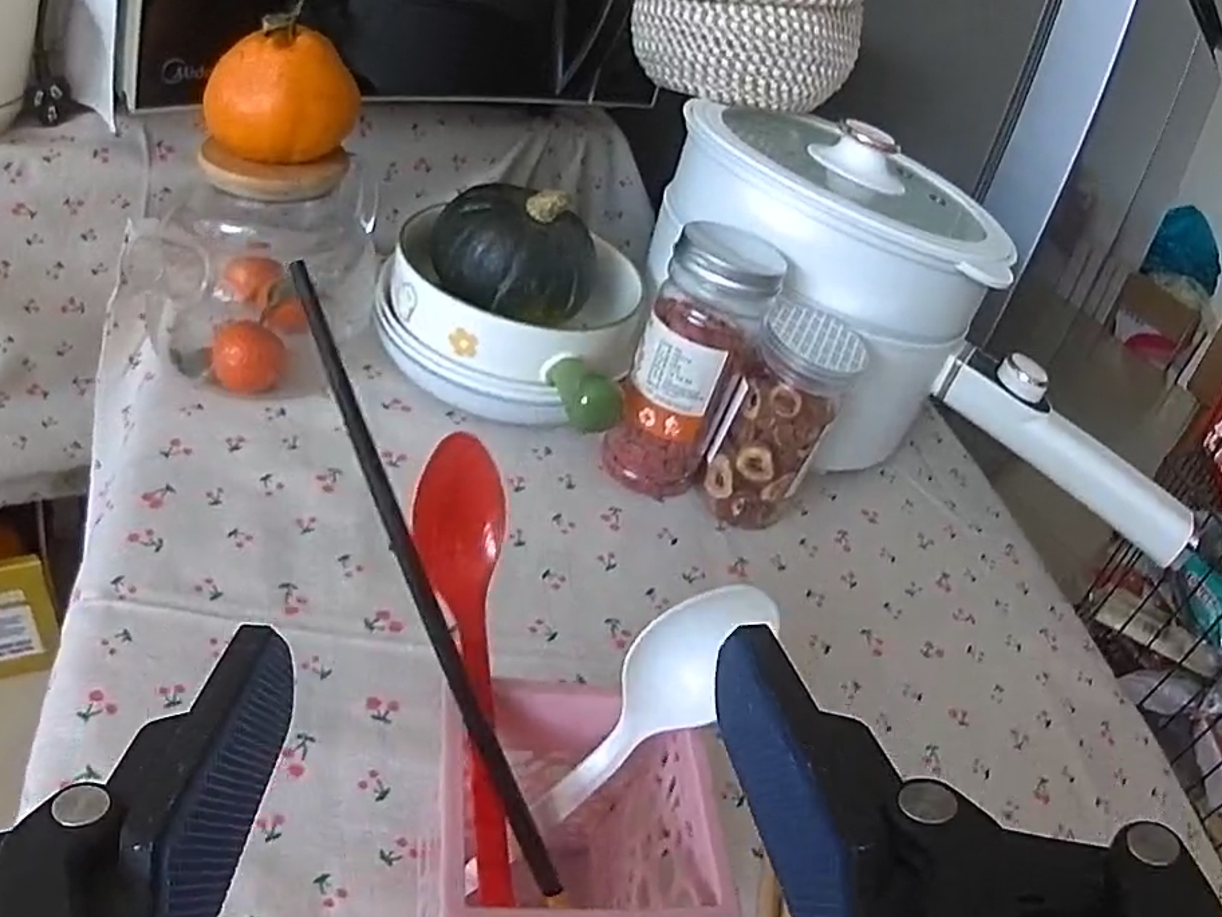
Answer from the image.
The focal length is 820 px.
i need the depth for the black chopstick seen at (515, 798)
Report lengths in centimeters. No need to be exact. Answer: Approximately 22 cm
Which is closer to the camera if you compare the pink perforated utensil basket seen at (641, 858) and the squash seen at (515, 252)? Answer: The pink perforated utensil basket
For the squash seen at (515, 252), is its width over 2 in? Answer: Yes
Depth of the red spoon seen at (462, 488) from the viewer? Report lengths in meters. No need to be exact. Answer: Approximately 0.22 m
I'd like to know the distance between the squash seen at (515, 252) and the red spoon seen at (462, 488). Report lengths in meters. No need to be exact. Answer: Approximately 0.26 m
